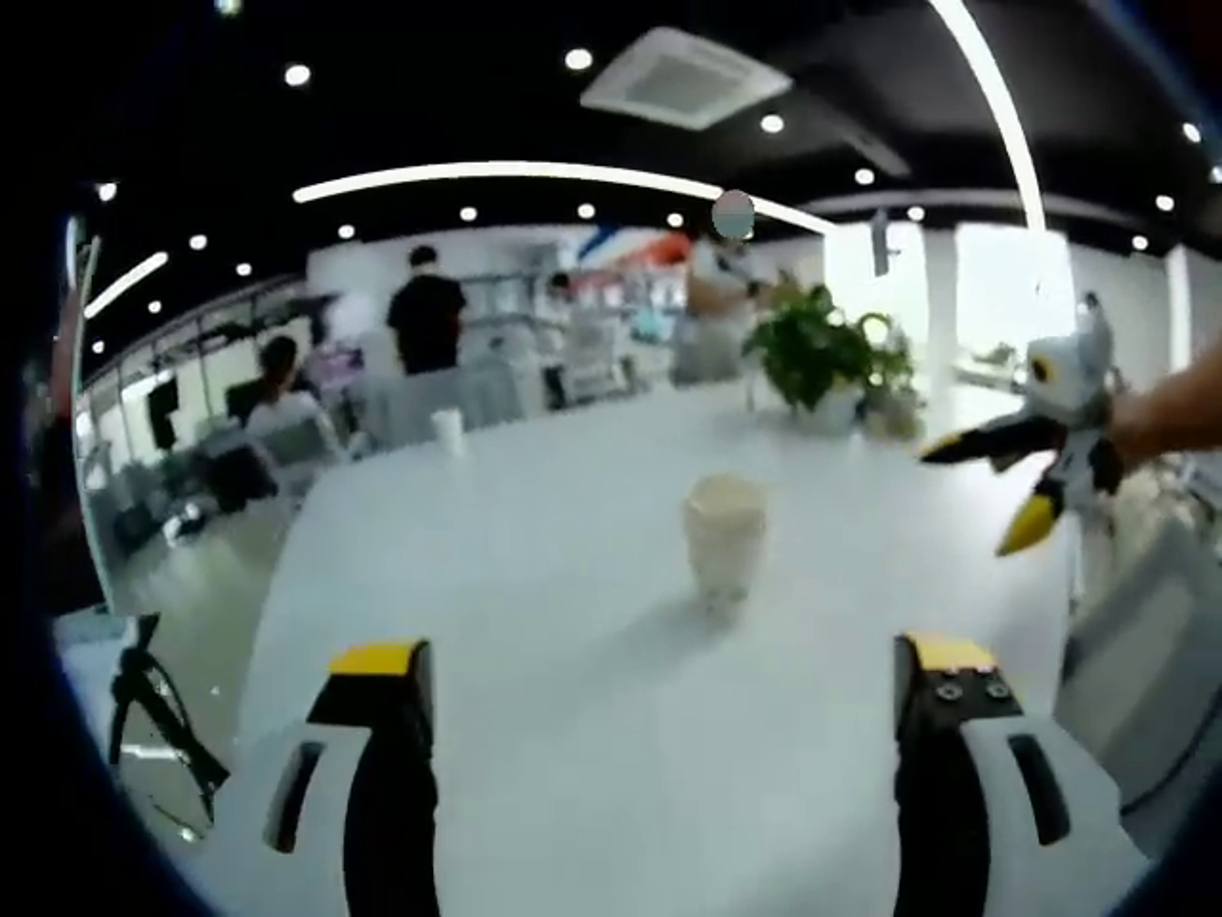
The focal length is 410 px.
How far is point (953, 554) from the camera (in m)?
0.382
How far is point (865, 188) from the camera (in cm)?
359.5
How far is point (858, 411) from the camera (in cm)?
87.4
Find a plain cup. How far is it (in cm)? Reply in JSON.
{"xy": [736, 516], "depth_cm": 30.4}
